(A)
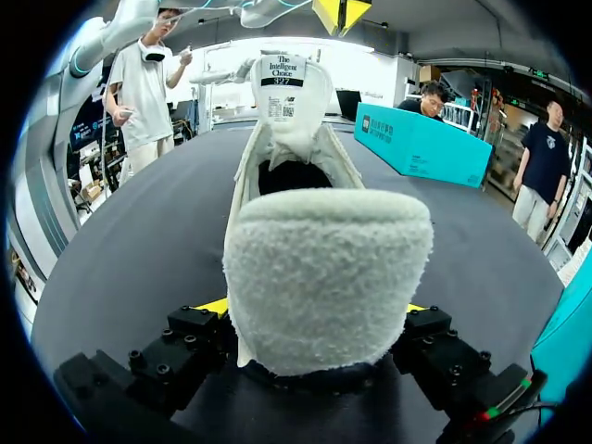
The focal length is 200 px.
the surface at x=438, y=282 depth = 0.143 metres
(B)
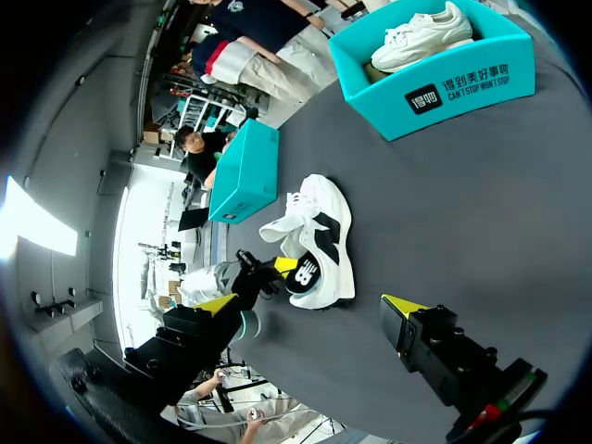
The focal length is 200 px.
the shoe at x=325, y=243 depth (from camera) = 0.347 metres
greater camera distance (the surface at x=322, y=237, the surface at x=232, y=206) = The surface at x=232, y=206
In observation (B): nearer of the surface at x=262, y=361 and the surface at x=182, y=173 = The surface at x=262, y=361
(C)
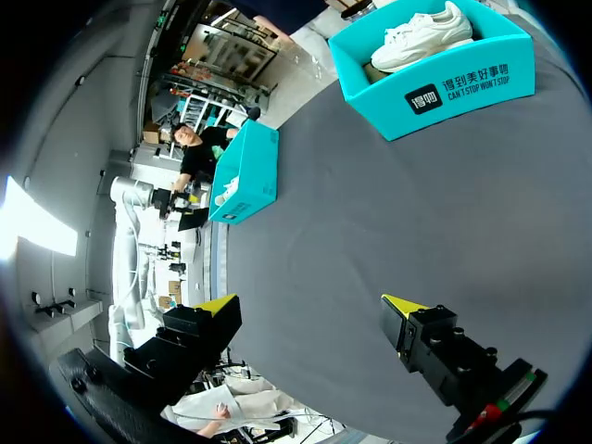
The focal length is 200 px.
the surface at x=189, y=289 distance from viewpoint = 2.111 metres
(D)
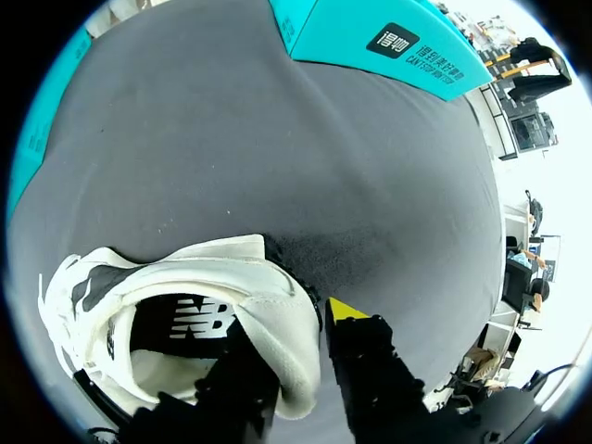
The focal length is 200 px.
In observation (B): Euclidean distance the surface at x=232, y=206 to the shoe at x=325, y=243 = 0.444 metres
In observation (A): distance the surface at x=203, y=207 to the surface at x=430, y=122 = 0.433 metres
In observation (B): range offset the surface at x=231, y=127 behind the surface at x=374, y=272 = 3.190 metres
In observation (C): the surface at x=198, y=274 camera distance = 1.613 metres
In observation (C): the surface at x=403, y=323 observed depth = 0.073 metres
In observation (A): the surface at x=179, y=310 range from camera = 0.069 metres
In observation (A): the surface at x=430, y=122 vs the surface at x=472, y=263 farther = The surface at x=430, y=122
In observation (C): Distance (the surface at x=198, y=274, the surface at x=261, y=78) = 4.587 metres
